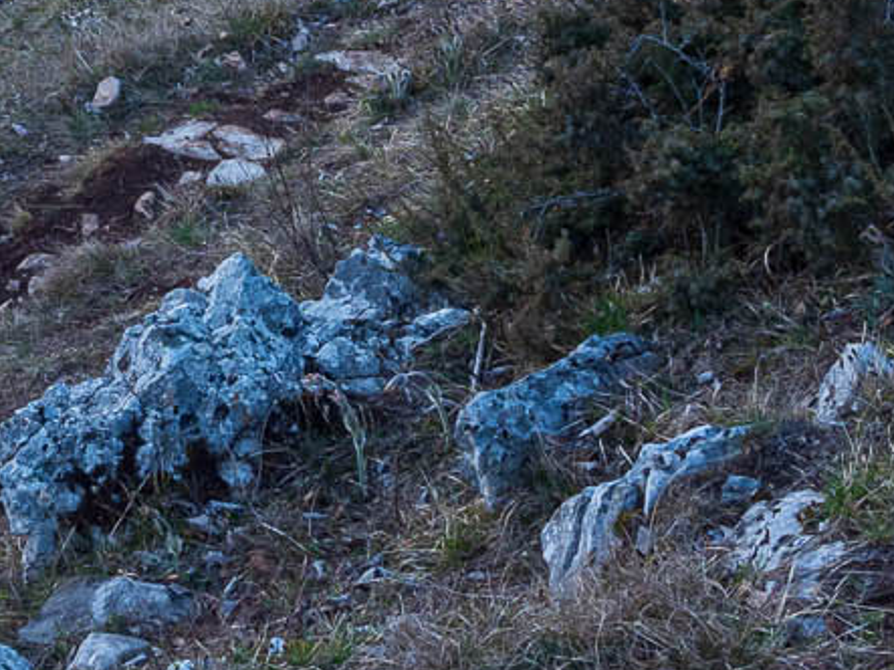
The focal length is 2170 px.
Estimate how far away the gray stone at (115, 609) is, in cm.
480.9
